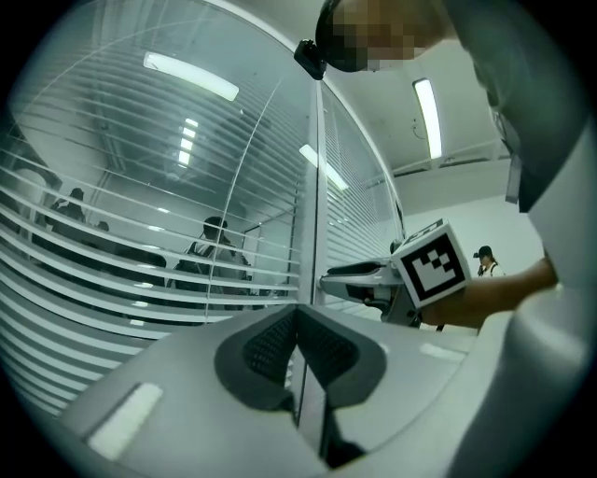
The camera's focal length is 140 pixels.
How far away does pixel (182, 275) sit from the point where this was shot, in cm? 12.5 centimetres.
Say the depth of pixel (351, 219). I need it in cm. 46.7 centimetres.
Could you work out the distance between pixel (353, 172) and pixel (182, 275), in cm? 69.5 centimetres.
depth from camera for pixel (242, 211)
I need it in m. 0.196 metres.
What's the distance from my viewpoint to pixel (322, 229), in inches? 11.0 inches.
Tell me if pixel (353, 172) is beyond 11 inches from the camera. Yes.
